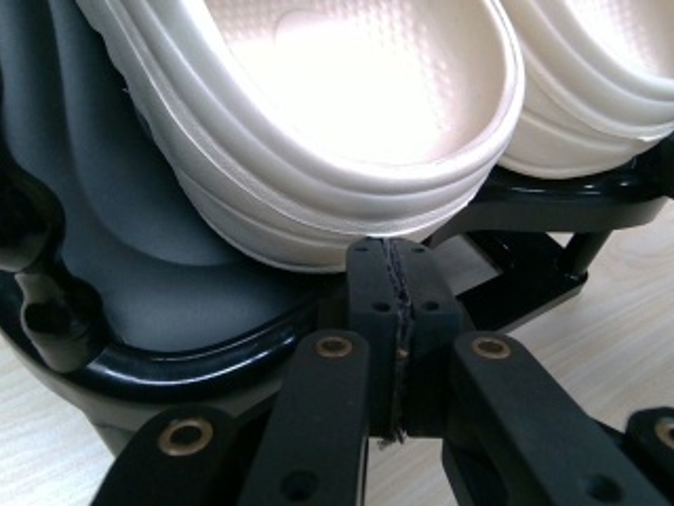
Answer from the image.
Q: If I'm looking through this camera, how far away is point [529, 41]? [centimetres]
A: Depth: 13.0 cm.
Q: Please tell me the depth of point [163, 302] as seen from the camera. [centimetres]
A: It's 12.0 cm away.
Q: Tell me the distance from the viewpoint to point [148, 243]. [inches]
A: 5.0 in, roughly.
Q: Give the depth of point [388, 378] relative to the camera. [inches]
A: I'd say 3.2 in.
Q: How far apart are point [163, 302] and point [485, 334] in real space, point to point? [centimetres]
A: Straight line: 8.3 cm.
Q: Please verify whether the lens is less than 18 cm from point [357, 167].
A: Yep.
